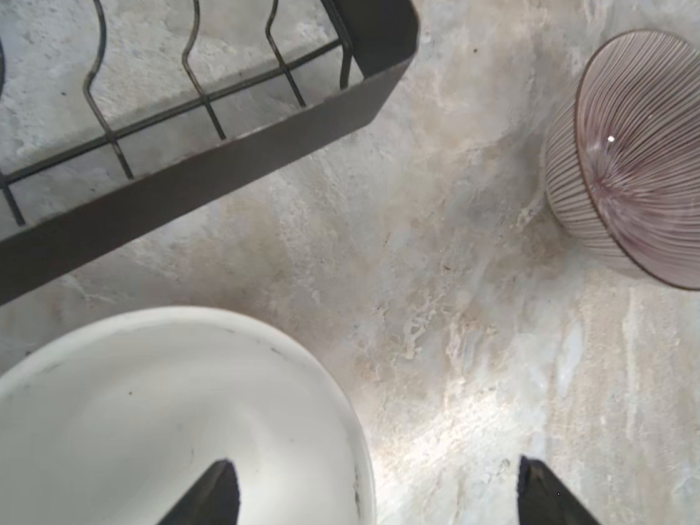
Query: How much distance lies between the spot at (x=137, y=16) and the table near (x=473, y=279), point to point? Use centimetres.
Result: About 18.3 cm, straight-line.
Query: Find the distance between the spot at (x=654, y=441) and the spot at (x=0, y=339). Use centimetres.
Result: I'd say 30.1 cm.
Query: What depth does the camera see the table near (x=473, y=279) at? Use centimetres.
Result: Roughly 20.4 cm.
Query: In this image, is the spot at (x=558, y=336) over 10 cm away from the camera?
Result: yep
Query: Is the spot at (x=654, y=441) farther from the camera than the spot at (x=137, y=16)?
Result: yep
Query: Tell me how far into the scene the spot at (x=345, y=399) sits, measured from the camera. Use centimetres.
Result: Roughly 13.4 cm from the viewpoint.
